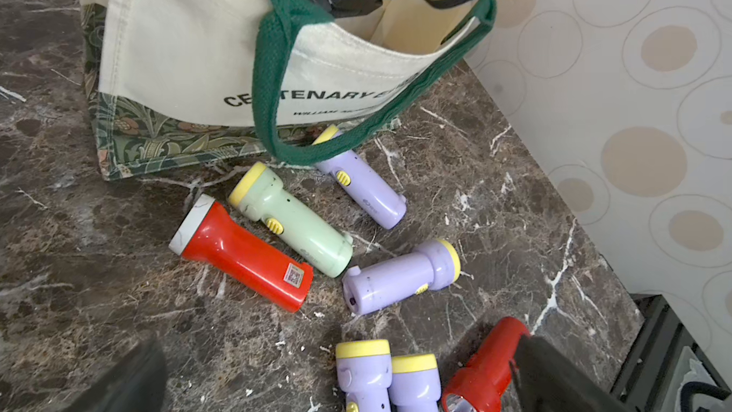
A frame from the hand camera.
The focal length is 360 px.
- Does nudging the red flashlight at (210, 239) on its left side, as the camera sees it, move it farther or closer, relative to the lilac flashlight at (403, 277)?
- closer
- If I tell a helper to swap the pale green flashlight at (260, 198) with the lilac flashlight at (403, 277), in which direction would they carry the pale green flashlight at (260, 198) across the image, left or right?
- right
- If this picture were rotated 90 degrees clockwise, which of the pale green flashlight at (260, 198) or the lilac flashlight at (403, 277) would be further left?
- the lilac flashlight
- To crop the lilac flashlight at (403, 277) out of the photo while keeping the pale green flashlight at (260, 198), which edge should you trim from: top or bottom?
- bottom
